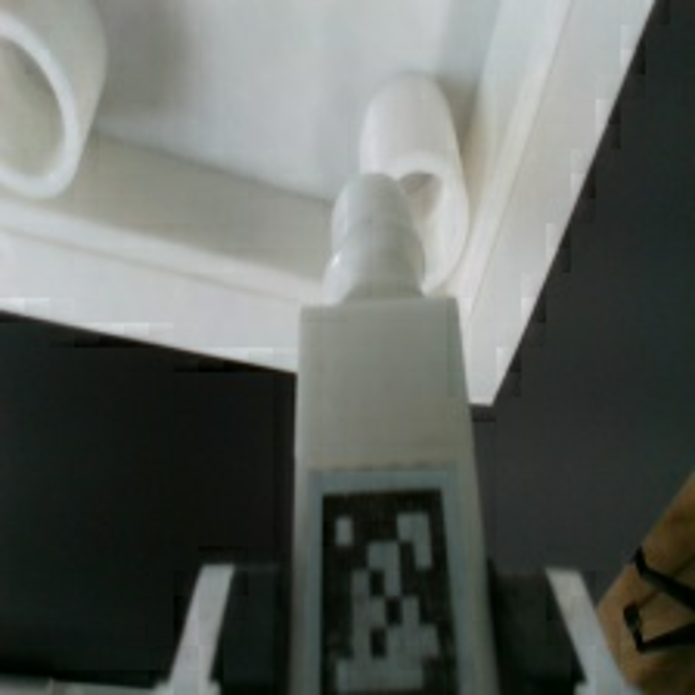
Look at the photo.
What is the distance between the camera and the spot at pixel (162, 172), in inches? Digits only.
6.6

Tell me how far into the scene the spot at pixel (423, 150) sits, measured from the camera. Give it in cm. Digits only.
14.2

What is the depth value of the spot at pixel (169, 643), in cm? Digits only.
33.1

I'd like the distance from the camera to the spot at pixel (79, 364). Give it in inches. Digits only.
8.5

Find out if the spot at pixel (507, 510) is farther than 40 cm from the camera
no

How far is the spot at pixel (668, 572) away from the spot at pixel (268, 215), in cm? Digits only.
161.5

